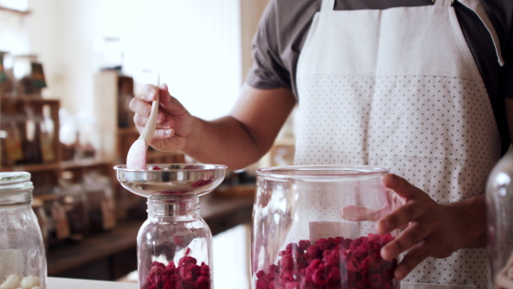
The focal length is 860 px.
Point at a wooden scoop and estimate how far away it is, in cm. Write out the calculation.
Pixel: (143, 140)
Edges: (134, 168), (159, 77)
Span in the image = √((159 − 134)² + (168 − 77)²) = 94 px
Physical span ≈ 13.0 cm
Distance = focal length × physical span / span in the image = 860 × 13.0 / 94 = 118.9 cm
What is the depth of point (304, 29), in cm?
166.1
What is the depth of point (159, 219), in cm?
117.0
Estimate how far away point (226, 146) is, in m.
1.68
